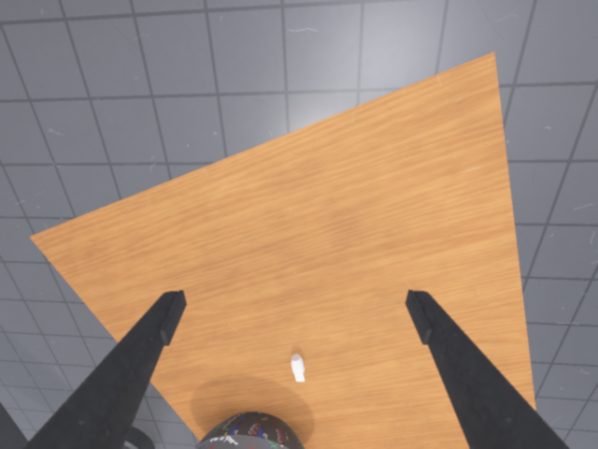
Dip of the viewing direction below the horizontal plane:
64°
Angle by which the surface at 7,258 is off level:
0°
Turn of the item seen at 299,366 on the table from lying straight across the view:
80°
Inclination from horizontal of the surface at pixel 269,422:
53°
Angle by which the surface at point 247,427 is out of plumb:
21°
